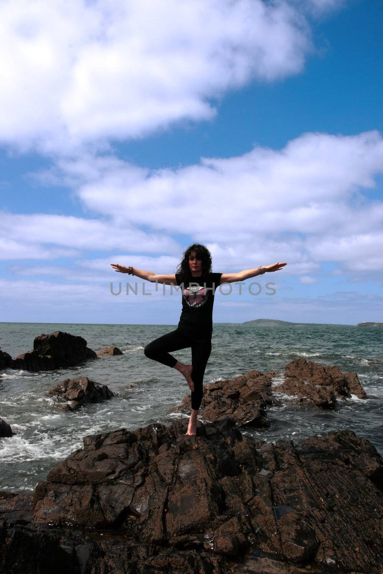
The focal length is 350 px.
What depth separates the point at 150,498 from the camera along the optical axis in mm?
4691

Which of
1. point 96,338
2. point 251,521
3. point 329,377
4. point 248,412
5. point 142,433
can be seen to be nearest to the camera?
point 251,521

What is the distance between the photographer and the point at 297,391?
13500 mm

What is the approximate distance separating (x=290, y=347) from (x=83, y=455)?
35336mm

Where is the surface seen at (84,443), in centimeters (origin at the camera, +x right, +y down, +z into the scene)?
(-183, 268, 599)

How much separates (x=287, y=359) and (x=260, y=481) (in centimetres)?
2316

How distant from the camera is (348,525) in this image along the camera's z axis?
435 centimetres

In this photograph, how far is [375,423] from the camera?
10.2m

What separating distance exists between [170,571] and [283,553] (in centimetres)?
133

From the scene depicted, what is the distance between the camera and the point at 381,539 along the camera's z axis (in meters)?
4.21

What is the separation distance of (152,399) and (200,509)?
350 inches

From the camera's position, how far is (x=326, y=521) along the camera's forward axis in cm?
435

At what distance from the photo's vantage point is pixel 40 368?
20922mm

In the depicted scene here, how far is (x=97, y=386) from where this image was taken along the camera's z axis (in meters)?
13.2

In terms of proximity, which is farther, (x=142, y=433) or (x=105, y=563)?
(x=142, y=433)

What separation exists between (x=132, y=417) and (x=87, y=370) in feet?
38.2

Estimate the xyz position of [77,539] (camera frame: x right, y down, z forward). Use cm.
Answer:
(-119, 263, 366)

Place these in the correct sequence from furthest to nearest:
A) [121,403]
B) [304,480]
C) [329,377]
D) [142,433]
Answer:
[329,377] > [121,403] > [142,433] > [304,480]

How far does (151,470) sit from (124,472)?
1.30 ft

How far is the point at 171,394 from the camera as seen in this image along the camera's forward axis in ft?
46.1

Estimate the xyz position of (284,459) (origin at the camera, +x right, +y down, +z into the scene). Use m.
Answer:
(1.55, 2.87, 5.84)

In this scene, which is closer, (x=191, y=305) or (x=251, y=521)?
(x=251, y=521)

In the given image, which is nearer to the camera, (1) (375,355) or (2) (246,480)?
(2) (246,480)
